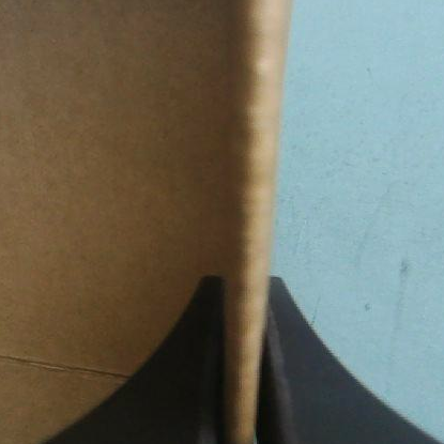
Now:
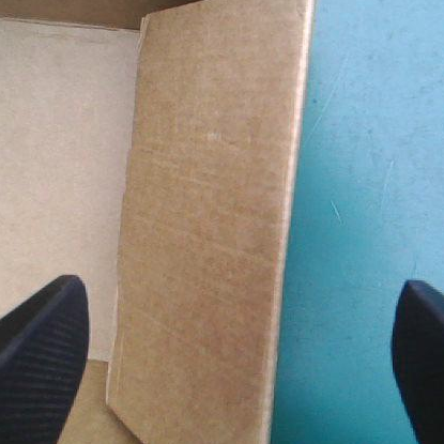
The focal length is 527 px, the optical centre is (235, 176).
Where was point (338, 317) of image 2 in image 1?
hidden
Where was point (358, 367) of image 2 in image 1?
hidden
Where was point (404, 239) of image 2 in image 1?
[312, 278]
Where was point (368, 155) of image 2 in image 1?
[289, 214]
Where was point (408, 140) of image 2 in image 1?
[317, 206]
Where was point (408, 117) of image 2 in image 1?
[318, 190]
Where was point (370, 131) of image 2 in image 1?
[292, 197]
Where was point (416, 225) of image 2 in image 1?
[321, 268]
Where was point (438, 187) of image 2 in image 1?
[336, 242]
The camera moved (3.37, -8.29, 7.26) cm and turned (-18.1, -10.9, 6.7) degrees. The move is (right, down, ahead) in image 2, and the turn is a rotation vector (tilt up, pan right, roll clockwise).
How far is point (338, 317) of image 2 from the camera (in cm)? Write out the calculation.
In image 1: hidden, so can't triangulate
Depth by eye ≈ 26.9 cm
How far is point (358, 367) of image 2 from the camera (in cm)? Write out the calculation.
In image 1: hidden, so can't triangulate
Depth by eye ≈ 26.9 cm
